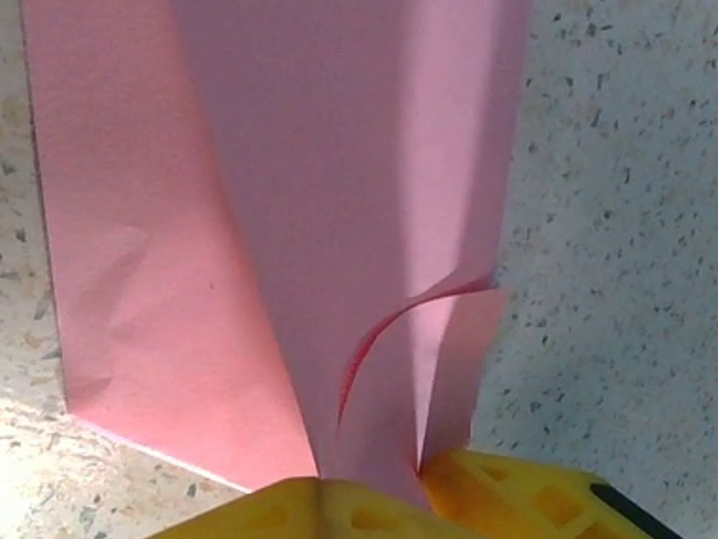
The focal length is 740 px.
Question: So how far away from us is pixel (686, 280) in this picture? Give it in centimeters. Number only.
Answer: 22.4

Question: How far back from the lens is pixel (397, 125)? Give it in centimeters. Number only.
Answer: 14.0

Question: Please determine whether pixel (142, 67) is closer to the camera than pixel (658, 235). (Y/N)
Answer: Y

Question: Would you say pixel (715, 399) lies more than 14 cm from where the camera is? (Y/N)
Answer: Y

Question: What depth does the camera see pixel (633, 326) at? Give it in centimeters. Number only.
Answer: 21.7

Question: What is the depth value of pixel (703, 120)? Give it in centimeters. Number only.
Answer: 19.8

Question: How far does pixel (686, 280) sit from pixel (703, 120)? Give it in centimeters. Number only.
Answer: 5.0

